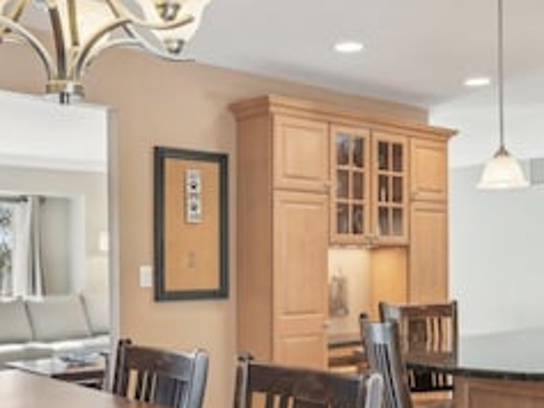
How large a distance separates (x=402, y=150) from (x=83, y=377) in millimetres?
2544

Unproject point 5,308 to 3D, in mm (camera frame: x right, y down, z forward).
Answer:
(-2643, 1051, 7617)

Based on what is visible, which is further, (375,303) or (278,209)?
(375,303)

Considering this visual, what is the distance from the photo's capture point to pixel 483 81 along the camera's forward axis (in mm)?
4849

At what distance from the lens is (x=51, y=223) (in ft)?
29.7

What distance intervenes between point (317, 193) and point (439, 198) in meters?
1.17

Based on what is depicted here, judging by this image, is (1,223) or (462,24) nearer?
(462,24)

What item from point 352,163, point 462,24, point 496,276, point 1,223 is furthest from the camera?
point 1,223

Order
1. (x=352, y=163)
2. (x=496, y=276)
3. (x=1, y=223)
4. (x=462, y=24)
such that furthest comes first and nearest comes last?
(x=1, y=223) → (x=496, y=276) → (x=352, y=163) → (x=462, y=24)

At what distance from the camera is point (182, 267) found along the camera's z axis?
13.6 feet

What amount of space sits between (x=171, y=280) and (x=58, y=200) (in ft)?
17.6

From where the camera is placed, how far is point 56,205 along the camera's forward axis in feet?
29.7

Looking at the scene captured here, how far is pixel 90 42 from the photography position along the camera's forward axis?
76.9 inches

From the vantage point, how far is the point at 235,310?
14.4 ft

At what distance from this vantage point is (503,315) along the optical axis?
21.6 ft

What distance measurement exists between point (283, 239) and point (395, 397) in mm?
1936

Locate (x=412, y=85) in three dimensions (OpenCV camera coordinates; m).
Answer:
(0.90, -0.74, 4.94)

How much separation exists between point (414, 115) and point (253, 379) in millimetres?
3964

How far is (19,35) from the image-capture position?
6.41ft

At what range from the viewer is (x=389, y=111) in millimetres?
5312

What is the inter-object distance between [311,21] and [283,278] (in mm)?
1384

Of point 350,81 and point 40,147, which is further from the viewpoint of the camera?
point 40,147

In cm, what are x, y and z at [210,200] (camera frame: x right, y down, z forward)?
(-34, -1, 432)
